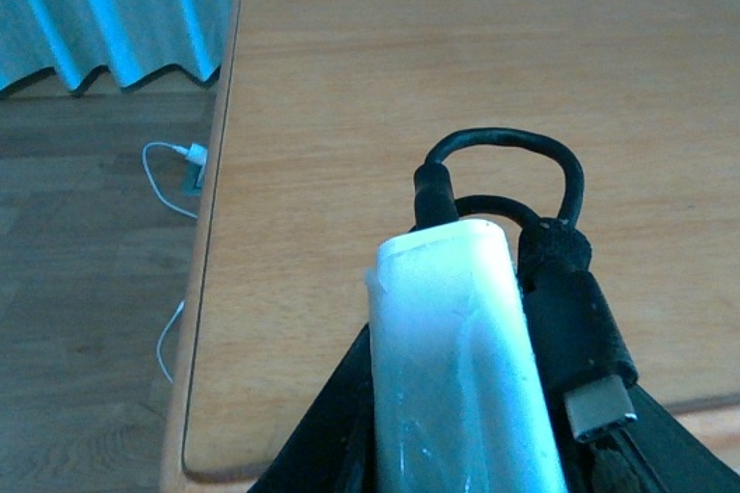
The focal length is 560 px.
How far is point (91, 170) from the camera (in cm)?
105.8
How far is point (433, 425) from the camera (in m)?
0.07
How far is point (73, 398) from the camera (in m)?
0.73
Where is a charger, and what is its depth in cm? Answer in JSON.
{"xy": [443, 296], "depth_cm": 7.7}
